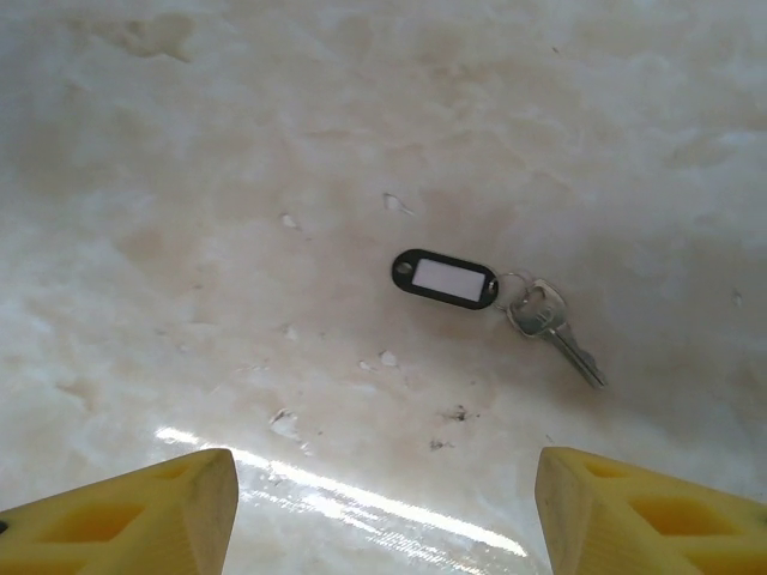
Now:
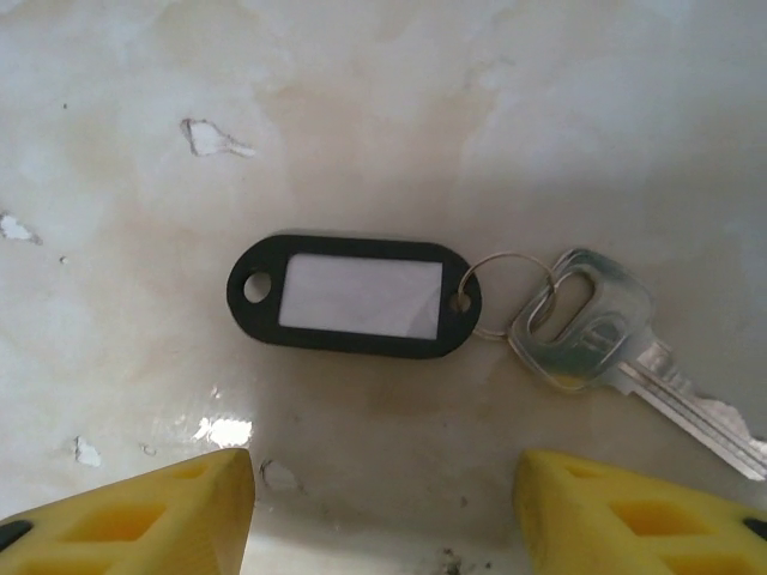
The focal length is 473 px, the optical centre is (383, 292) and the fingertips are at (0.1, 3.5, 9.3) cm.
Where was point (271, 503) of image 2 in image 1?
[380, 371]
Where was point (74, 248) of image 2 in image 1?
[316, 236]
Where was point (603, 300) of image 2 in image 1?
[546, 301]
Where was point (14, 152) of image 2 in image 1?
[302, 189]
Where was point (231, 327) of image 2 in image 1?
[386, 283]
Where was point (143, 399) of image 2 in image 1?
[329, 310]
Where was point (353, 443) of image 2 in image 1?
[428, 347]
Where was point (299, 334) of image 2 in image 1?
[420, 289]
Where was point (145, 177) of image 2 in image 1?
[359, 213]
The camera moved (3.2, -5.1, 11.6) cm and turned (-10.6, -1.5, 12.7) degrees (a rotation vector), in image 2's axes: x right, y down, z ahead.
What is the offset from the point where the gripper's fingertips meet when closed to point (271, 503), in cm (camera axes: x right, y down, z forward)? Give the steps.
In image 1: (380, 371)
Lens distortion: small
With the camera's turn undone = (380, 371) rotated by (10.6, 1.5, -12.7) degrees = (400, 281)
Parallax in y = 281 − 503 = -222 px
Pixels from centre = 281 − 292 = -11 px
Depth = (focal length × move down − pixels from centre × move ahead) ÷ parallax = (473 × (-5.1) − (-11) × 11.6) ÷ (-222) = (-2412.3 − (-127.6)) ÷ (-222) = -2284.7 ÷ (-222) = 10.3 cm
Right of the camera = (x − centre x) × depth ÷ focal length = (271 − 383) × 10.3 ÷ 473 = -2.4 cm
Down from the camera = (y − centre y) × depth ÷ focal length = (503 − 292) × 10.3 ÷ 473 = 4.6 cm
Offset = (right, down, depth) − fingertips = (-2.4, 4.6, 10.3) − (0.1, 3.5, 9.3) = (-2.5, 1.1, 1.0) cm
Is that point where the fingertips would close? maybe
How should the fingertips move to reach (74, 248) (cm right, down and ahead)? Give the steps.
In image 1: (316, 236)
Lens distortion: small
With the camera's turn undone = (316, 236) rotated by (10.6, 1.5, -12.7) degrees = (305, 161)
Parallax in x = 305 − 74 = 231 px
Pixels from centre = 305 − 383 = -78 px
Depth = (focal length × move right − pixels from centre × move ahead) ÷ parallax = (473 × 3.2 − (-78) × 11.6) ÷ 231 = (1513.6 − (-904.8)) ÷ 231 = 2418.4 ÷ 231 = 10.5 cm
Right of the camera = (x − centre x) × depth ÷ focal length = (74 − 383) × 10.5 ÷ 473 = -6.9 cm
Down from the camera = (y − centre y) × depth ÷ focal length = (248 − 292) × 10.5 ÷ 473 = -1.0 cm
Offset = (right, down, depth) − fingertips = (-6.9, -1.0, 10.5) − (0.1, 3.5, 9.3) = (-7.0, -4.5, 1.2) cm
Is that point where the fingertips would close? no
